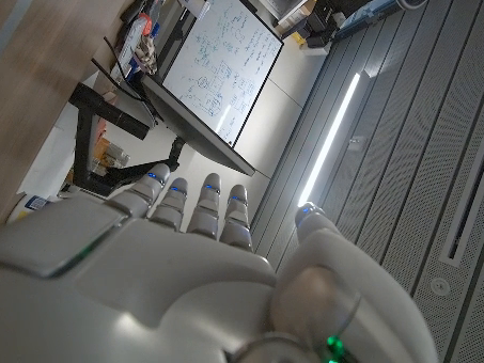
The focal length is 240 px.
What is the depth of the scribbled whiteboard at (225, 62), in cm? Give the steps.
Real size ≈ 77.9 cm
Opposite edges: (185, 41), (263, 83)
Size in the image = √((263 - 185)² + (83 - 41)²) = 89 px
Depth = focal length · real size / size in the image = 240 · 77.9 / 89 = 210.1 cm
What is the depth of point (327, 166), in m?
2.092
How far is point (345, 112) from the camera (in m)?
2.149
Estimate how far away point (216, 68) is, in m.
2.116
